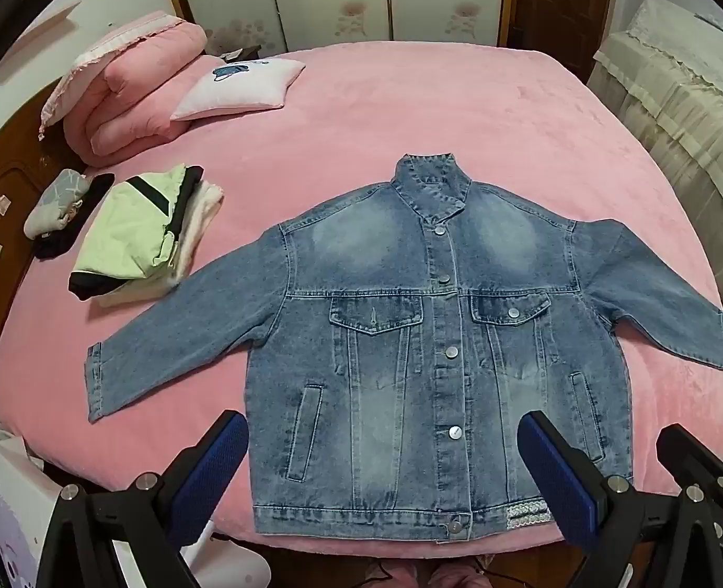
How far does the camera sit from the spot at pixel (237, 116), in m? Roughly is fine. Reply in plain English.
From where the picture was taken, the spot at pixel (237, 116) is about 0.90 m away.

how far between the spot at pixel (604, 92) and the spot at pixel (377, 122)
Give it in m. Roughly is fine. Reply in plain English.
The distance from the spot at pixel (604, 92) to the spot at pixel (377, 122) is 1.74 m.

What distance is the pink bed at (434, 104) from the camera at, in m? Roughly is fine. Reply in plain English.
From the look of it, the pink bed at (434, 104) is 0.78 m from the camera.

Locate a small pillow and estimate the distance from the camera (m).
(240, 89), 0.86 m

What depth would a depth sensor at the camera report for the denim jacket at (423, 335), in m? Roughly is fine. Reply in plain English.
The distance between the lens and the denim jacket at (423, 335) is 0.46 m.

